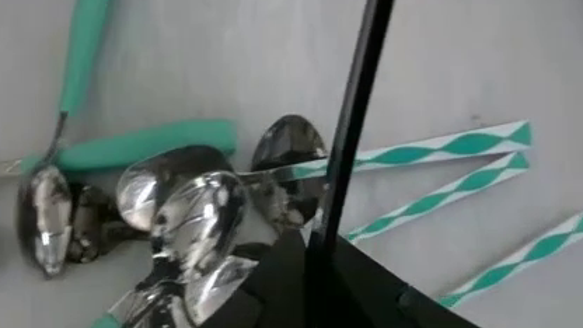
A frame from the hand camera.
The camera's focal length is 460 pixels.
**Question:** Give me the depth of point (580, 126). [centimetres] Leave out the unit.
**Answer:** 24.1

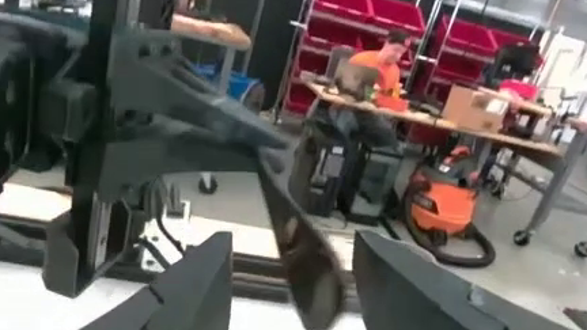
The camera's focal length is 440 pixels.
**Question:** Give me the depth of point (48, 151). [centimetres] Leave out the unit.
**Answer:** 17.1

